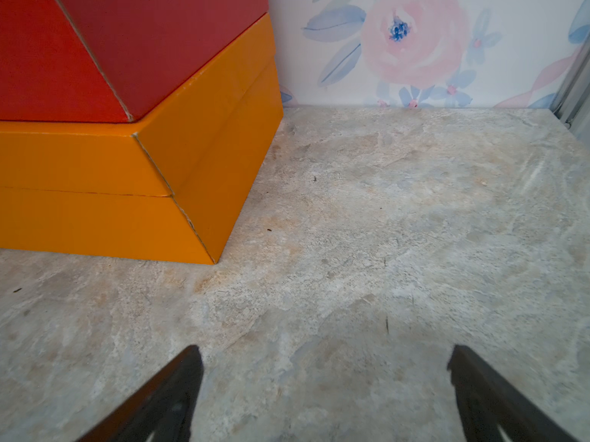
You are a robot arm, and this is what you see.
How much should the hand move up or down, in its own frame, to line up with the bottom orange shoebox seen at column 129, row 190, in m? Tell me briefly.
Offset is 0.030m up.
Would moving the gripper 0.11m in its pointing direction leave it still before the bottom orange shoebox seen at column 129, row 190? (yes/no)
no
Is the gripper to the left of the bottom orange shoebox seen at column 129, row 190 in the image? (yes/no)
no
